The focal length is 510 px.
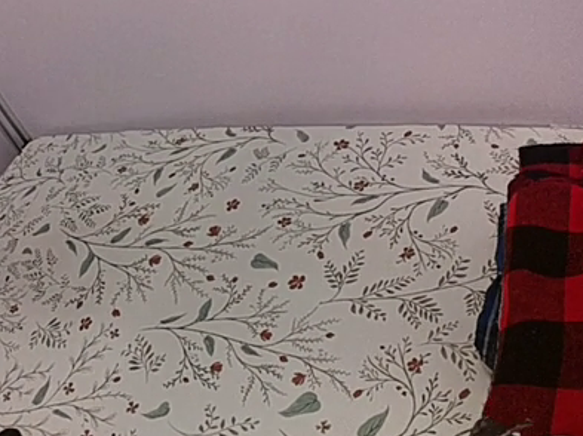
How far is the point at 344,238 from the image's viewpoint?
49.8 centimetres

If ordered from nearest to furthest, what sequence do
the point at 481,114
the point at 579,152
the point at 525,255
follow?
the point at 525,255 < the point at 579,152 < the point at 481,114

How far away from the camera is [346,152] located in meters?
0.581

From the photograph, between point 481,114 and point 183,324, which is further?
point 481,114

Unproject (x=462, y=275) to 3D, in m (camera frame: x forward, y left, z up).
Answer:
(0.432, -0.152, -0.051)

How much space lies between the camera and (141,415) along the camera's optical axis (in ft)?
1.372

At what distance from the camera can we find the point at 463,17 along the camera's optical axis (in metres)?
0.476

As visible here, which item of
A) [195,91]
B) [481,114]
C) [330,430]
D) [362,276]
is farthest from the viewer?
[195,91]

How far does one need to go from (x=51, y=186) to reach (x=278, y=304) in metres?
0.455

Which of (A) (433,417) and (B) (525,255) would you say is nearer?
(B) (525,255)

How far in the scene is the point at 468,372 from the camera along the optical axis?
14.64 inches

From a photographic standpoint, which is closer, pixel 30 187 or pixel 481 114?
pixel 481 114

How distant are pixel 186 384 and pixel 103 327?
130 mm

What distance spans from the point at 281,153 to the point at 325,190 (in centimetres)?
9.4

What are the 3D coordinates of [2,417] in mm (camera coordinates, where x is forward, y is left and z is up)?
(448, 302, -217)

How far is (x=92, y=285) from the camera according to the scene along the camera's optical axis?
1.792ft

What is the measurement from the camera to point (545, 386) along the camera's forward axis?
0.232 m

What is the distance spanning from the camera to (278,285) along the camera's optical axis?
482 mm

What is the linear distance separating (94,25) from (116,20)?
0.144ft

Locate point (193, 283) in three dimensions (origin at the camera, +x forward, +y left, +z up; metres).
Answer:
(0.510, 0.100, -0.068)

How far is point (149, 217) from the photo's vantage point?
0.602 metres

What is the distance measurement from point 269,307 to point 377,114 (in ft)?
0.932

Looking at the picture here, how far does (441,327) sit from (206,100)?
0.441m
